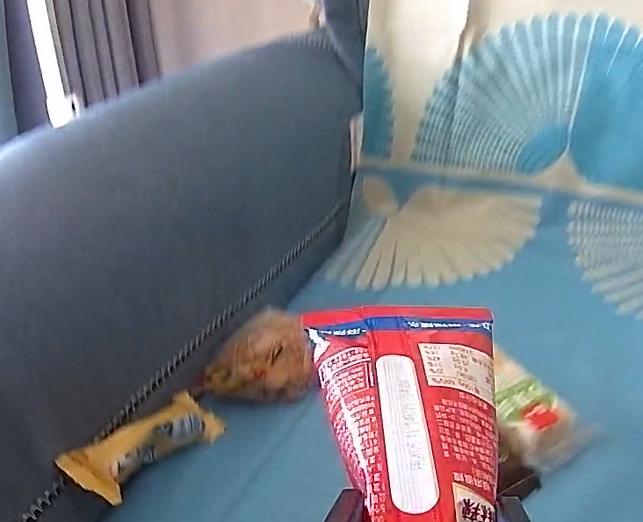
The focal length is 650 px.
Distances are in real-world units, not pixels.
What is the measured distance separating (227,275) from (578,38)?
0.360 m

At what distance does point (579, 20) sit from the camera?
52.1 centimetres

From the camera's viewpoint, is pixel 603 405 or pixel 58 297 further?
pixel 603 405

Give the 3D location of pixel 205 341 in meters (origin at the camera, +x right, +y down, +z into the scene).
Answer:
(-0.078, 0.052, 0.431)

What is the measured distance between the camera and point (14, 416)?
11.23 inches

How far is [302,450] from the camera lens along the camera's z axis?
368 millimetres

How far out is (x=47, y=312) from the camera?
12.14 inches

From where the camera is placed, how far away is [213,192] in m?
0.428

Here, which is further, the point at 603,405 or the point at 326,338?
the point at 603,405

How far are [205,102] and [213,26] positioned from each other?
53.8 cm

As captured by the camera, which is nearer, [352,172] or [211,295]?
[211,295]

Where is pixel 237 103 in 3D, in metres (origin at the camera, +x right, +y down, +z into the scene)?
(-0.066, -0.122, 0.494)

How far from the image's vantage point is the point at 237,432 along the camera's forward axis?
1.285 feet

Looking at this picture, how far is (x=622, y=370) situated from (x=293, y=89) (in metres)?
0.346

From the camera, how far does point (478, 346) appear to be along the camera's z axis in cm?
15.0

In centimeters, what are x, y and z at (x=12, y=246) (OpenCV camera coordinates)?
(-15.9, -1.2, 31.2)

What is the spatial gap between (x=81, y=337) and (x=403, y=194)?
363 millimetres

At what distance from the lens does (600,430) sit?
34.7cm

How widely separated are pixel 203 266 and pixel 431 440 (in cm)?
30.6

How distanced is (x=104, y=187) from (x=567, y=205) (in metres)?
0.378

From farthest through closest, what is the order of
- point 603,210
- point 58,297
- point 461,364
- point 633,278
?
point 603,210
point 633,278
point 58,297
point 461,364

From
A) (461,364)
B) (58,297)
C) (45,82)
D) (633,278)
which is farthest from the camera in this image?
(45,82)

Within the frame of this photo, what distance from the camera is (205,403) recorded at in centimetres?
42.4
